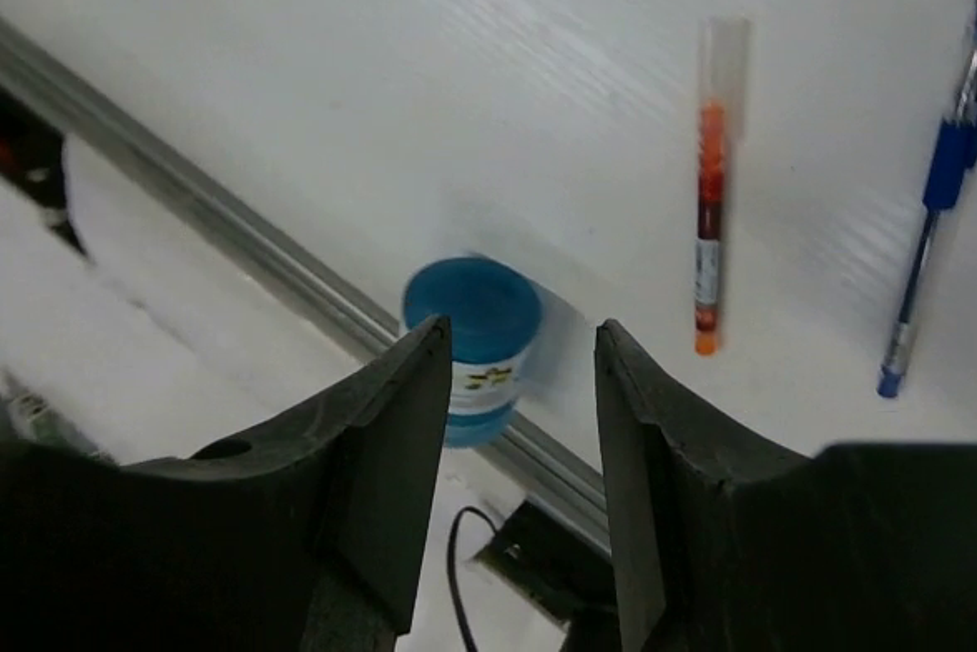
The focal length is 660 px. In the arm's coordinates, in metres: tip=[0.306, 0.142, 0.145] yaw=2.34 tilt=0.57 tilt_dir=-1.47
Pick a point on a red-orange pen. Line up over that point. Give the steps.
Red-orange pen: at (713, 210)
Going straight down, the gripper lands at: (687, 145)
Offset right in the image ~ 0.014 m
Offset up in the image ~ -0.021 m
Image right, in the arm's axes = (cos(yaw), sin(yaw)) = (cos(2.34), sin(2.34)) = (-0.696, 0.718)
Image up, in the arm's axes = (-sin(yaw), cos(yaw)) = (-0.718, -0.696)
Move = offset right * image right + offset up * image up = 0.014 * (-0.696, 0.718) + (-0.021) * (-0.718, -0.696) = (0.005, 0.025) m
New position = tip + move = (0.306, 0.142) + (0.005, 0.025) = (0.311, 0.167) m
Length of the move = sqrt(0.005**2 + 0.025**2) = 0.025 m
Lined up before the move (within 0.02 m)? 0.025 >= 0.02, so no
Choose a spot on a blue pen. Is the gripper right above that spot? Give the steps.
Blue pen: at (942, 195)
Going straight down, the gripper lands at: (687, 145)
Offset right in the image ~ 0.087 m
Offset up in the image ~ 0.001 m
Image right, in the arm's axes = (cos(yaw), sin(yaw)) = (cos(2.34), sin(2.34)) = (-0.696, 0.718)
Image up, in the arm's axes = (-sin(yaw), cos(yaw)) = (-0.718, -0.696)
Move = offset right * image right + offset up * image up = 0.087 * (-0.696, 0.718) + 0.001 * (-0.718, -0.696) = (-0.061, 0.062) m
New position = tip + move = (0.306, 0.142) + (-0.061, 0.062) = (0.245, 0.204) m
Length of the move = sqrt((-0.061)**2 + 0.062**2) = 0.087 m
Lined up (within 0.02 m)? 0.087 >= 0.02, so no
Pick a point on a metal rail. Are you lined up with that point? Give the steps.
Metal rail: at (251, 245)
Going straight down, the gripper lands at: (687, 145)
Offset right in the image ~ -0.279 m
Offset up in the image ~ -0.118 m
Image right, in the arm's axes = (cos(yaw), sin(yaw)) = (cos(2.34), sin(2.34)) = (-0.696, 0.718)
Image up, in the arm's axes = (-sin(yaw), cos(yaw)) = (-0.718, -0.696)
Move = offset right * image right + offset up * image up = -0.279 * (-0.696, 0.718) + (-0.118) * (-0.718, -0.696) = (0.279, -0.118) m
New position = tip + move = (0.306, 0.142) + (0.279, -0.118) = (0.585, 0.024) m
Length of the move = sqrt(0.279**2 + (-0.118)**2) = 0.303 m
Lined up (within 0.02 m)? 0.303 >= 0.02, so no
